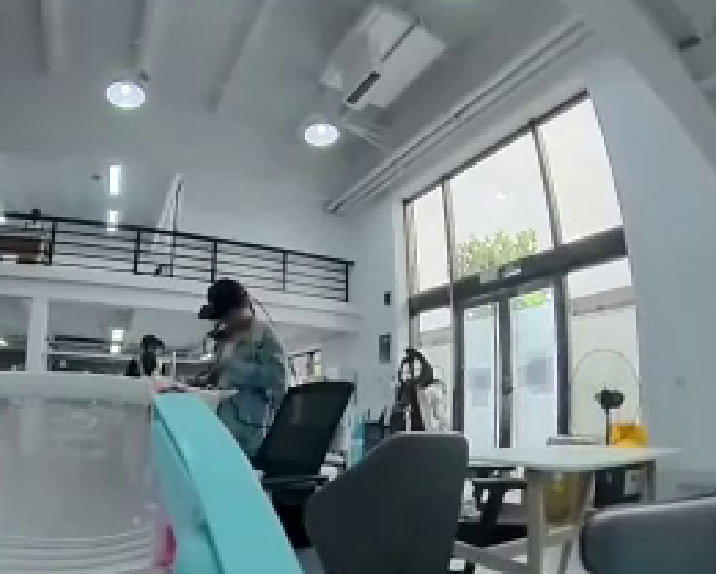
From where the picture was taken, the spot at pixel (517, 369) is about 15.8 feet away.
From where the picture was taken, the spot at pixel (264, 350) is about 5.9 feet away.
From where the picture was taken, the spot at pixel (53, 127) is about 15.3 feet away.
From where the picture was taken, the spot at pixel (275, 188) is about 21.0 feet away.
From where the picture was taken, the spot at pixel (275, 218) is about 20.9 feet away.
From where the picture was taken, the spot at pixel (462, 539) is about 4.5 feet away.
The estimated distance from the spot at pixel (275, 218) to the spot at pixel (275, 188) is 1.6 feet.
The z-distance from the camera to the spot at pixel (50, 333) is 15.8 feet.
